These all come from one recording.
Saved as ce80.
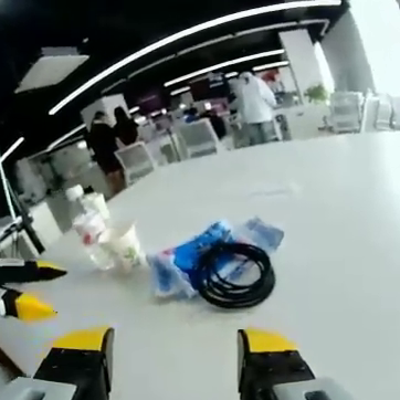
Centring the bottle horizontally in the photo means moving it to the right.
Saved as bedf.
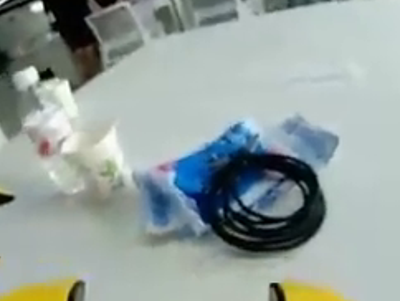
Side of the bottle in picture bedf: left.
